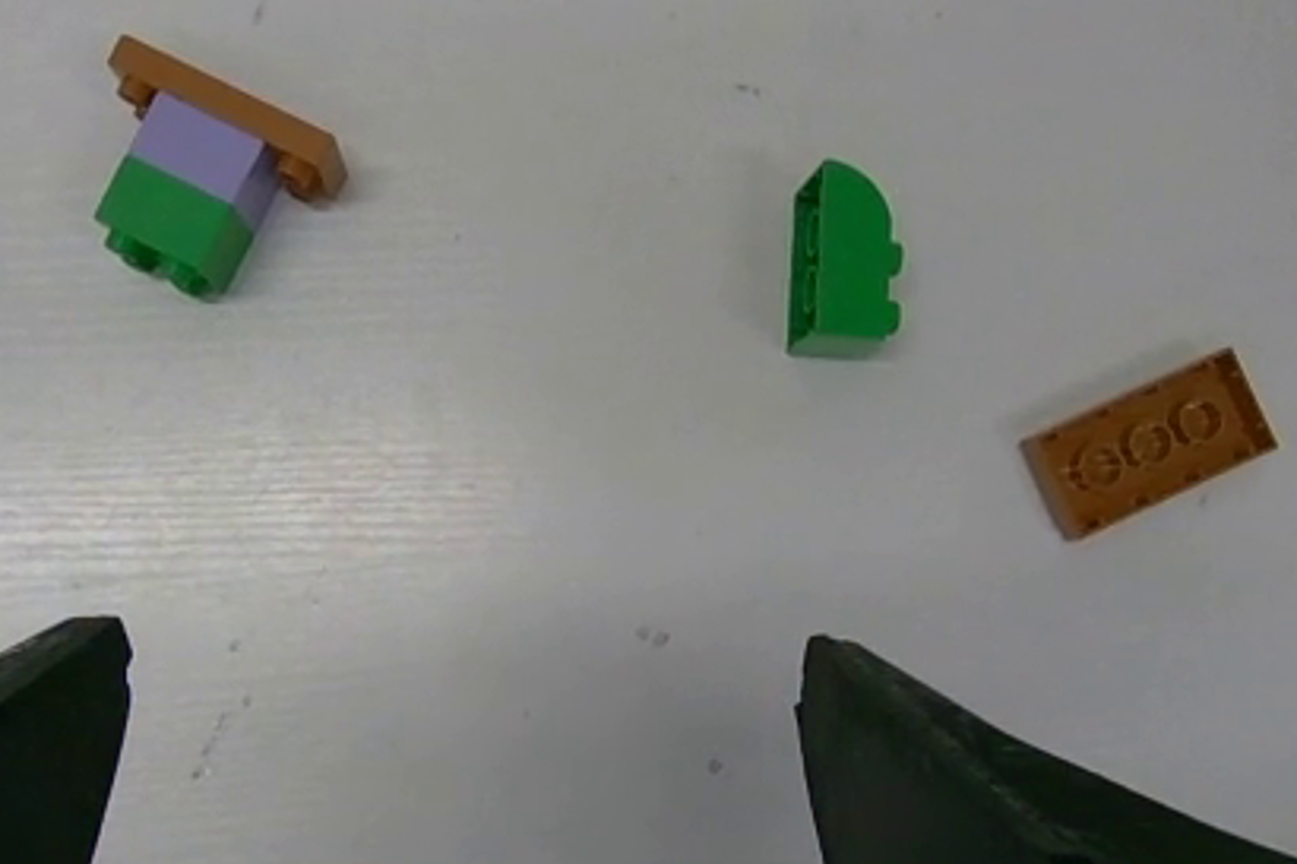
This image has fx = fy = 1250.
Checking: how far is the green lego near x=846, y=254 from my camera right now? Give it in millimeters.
About 327 millimeters
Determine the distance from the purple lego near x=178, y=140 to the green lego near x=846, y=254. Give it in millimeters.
About 177 millimeters
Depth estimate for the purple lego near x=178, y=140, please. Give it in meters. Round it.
About 0.32 meters
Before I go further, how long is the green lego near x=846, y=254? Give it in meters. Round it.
About 0.05 meters
